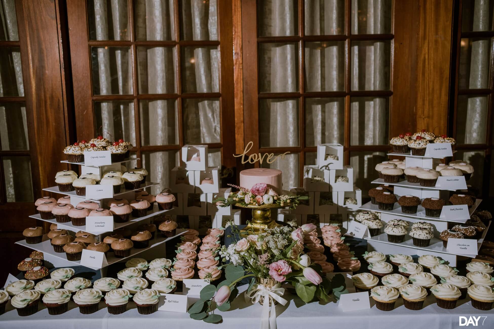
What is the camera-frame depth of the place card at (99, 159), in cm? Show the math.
Opposite edges: (84, 159), (111, 158)
Physical size parallel to the image plane ~ 15.6 cm
Size in the image = sqrt((111 - 84)**2 + (159 - 158)**2) = 27 px
Focal length ~ 390 px
Depth = focal length * physical size / size in the image = 390 * 15.6 / 27 = 225.3 cm
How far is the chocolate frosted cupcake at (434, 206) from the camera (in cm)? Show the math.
Opposite edges: (421, 203), (445, 203)
Physical size parallel to the image plane ~ 14.1 cm
Size in the image = 445 - 421 = 24 px
Depth = focal length * physical size / size in the image = 390 * 14.1 / 24 = 229.1 cm
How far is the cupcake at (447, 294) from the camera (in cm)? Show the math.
Opposite edges: (431, 293), (461, 293)
Physical size parallel to the image plane ~ 14.3 cm
Size in the image = 461 - 431 = 30 px
Depth = focal length * physical size / size in the image = 390 * 14.3 / 30 = 185.9 cm
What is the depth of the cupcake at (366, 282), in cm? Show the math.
Opposite edges: (352, 281), (378, 281)
Physical size parallel to the image plane ~ 14.0 cm
Size in the image = 378 - 352 = 26 px
Depth = focal length * physical size / size in the image = 390 * 14.0 / 26 = 210.0 cm
